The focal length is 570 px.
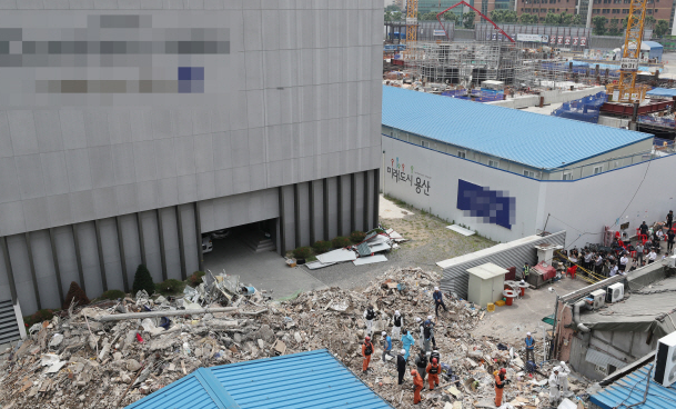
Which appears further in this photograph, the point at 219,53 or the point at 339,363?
the point at 219,53

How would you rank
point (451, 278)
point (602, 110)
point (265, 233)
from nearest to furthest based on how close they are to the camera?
point (451, 278)
point (265, 233)
point (602, 110)

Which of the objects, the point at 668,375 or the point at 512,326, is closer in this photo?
the point at 668,375

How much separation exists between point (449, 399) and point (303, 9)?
1648 centimetres

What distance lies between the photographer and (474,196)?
29476 millimetres

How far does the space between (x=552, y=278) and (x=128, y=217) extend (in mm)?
18042

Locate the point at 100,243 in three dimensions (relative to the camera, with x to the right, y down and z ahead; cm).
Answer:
(-915, 152, 2189)

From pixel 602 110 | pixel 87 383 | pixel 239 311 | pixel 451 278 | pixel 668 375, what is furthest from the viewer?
pixel 602 110

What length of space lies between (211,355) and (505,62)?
56.4 meters

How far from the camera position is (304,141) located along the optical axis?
84.0 feet

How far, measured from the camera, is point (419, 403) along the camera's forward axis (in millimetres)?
15972

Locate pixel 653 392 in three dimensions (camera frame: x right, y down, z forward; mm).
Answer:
(7082, 4226, 12747)

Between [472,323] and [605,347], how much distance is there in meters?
5.10

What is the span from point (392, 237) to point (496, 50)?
142 ft

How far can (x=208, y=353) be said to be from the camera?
16899 mm

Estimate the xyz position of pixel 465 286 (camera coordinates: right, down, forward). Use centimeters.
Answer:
(530, 338, 2354)

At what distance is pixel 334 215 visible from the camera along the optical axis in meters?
28.0

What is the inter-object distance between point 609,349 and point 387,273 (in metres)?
9.09

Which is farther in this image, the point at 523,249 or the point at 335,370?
the point at 523,249

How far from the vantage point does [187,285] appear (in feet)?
77.7

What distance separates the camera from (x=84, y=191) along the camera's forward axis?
68.6ft

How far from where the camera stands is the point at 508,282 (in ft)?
78.3

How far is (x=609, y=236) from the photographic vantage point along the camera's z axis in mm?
29018
